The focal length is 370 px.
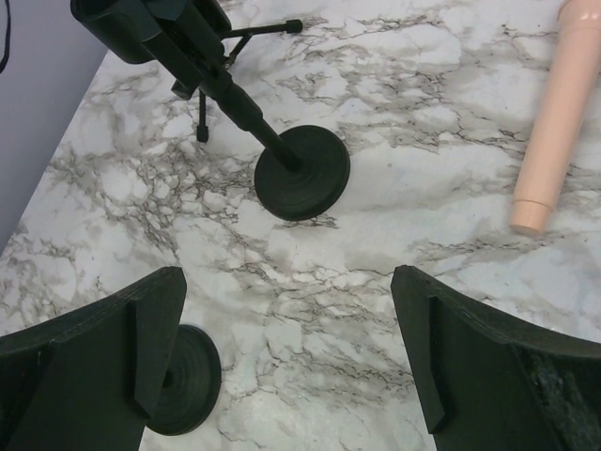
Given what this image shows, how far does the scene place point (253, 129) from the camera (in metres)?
0.317

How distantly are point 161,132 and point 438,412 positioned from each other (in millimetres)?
528

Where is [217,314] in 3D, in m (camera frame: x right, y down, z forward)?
(-0.093, 0.094, 0.400)

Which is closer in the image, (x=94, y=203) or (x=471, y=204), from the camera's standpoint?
(x=471, y=204)

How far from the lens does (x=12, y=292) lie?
561 millimetres

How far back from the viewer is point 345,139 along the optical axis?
1.322ft

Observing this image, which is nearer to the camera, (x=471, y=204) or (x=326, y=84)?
(x=471, y=204)

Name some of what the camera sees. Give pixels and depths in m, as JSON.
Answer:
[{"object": "peach-coloured cylinder", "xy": [549, 122], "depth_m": 0.293}]

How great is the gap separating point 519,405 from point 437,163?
31.7cm

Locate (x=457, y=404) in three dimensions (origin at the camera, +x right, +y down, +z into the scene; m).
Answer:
(0.038, 0.043, 0.090)

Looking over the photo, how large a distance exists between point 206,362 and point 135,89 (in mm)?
456

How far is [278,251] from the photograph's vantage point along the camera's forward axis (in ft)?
1.292

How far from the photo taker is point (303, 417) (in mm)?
331

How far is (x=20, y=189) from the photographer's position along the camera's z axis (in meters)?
0.636

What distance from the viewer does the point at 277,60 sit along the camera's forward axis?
1.584ft

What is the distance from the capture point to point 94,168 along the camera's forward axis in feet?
1.879

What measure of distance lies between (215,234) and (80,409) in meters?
0.360

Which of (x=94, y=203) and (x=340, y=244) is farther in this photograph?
(x=94, y=203)
